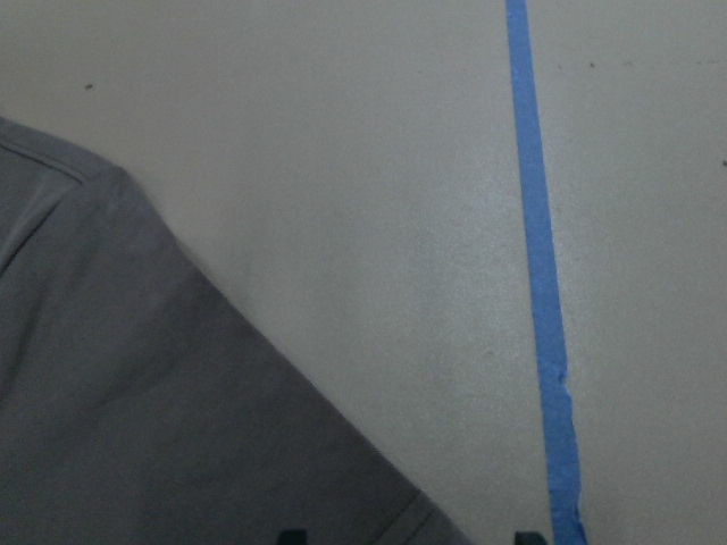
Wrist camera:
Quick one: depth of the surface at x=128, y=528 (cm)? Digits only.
17
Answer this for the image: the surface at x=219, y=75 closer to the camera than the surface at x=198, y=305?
no
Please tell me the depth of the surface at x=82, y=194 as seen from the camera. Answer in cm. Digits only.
23
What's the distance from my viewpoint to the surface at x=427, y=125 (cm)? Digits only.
24
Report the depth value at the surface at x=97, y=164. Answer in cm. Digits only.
24
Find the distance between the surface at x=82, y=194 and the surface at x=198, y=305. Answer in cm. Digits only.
8
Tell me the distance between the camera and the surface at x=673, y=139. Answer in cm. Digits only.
22
